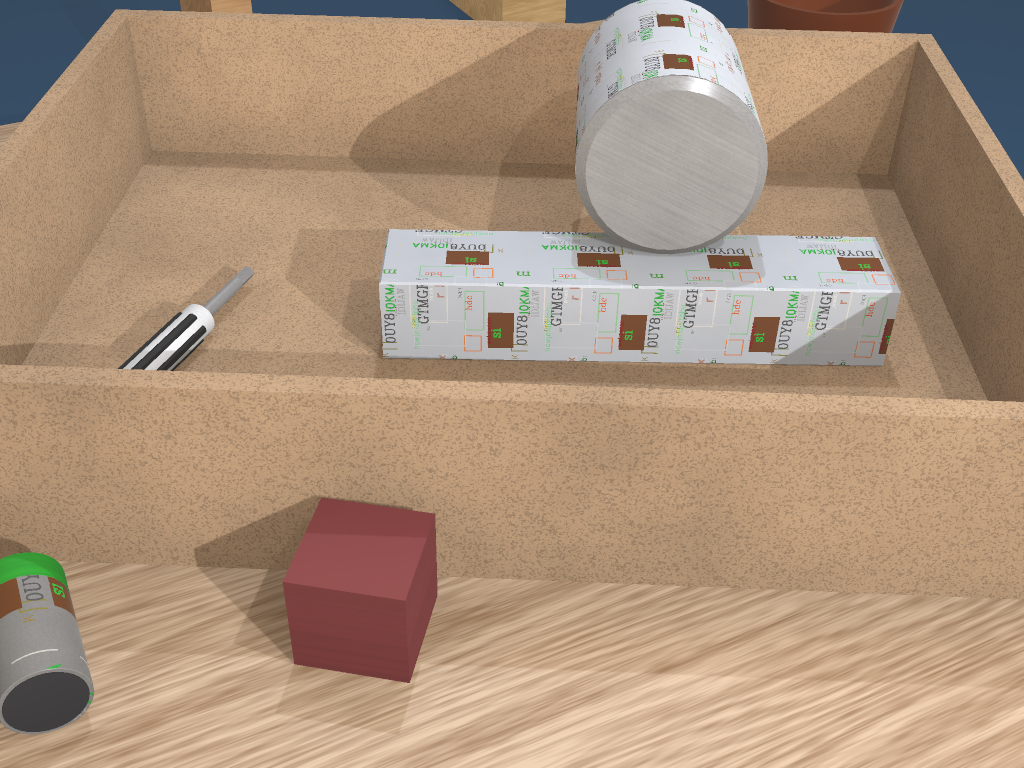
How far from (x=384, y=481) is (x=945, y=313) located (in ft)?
0.913

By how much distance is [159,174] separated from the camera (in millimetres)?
611

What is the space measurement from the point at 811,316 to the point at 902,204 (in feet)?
0.508

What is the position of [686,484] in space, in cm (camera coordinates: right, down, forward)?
(5.4, 3.1, 37.0)

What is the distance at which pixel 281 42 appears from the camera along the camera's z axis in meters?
0.593

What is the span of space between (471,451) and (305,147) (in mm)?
314

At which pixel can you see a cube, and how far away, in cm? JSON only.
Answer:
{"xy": [362, 589], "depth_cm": 34.5}

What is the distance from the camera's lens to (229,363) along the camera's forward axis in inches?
19.09

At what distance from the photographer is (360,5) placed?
3.142 meters

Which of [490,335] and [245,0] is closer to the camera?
[490,335]

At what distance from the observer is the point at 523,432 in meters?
0.360

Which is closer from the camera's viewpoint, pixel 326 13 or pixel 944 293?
pixel 944 293

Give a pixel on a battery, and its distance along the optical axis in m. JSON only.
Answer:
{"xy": [39, 647], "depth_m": 0.339}

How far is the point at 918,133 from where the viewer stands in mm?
574

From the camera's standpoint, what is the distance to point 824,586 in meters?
0.394

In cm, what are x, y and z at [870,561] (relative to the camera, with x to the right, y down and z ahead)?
(11.5, 5.7, 38.7)

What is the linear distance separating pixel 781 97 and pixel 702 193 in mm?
162

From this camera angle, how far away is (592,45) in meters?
0.527

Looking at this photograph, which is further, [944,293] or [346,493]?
[944,293]
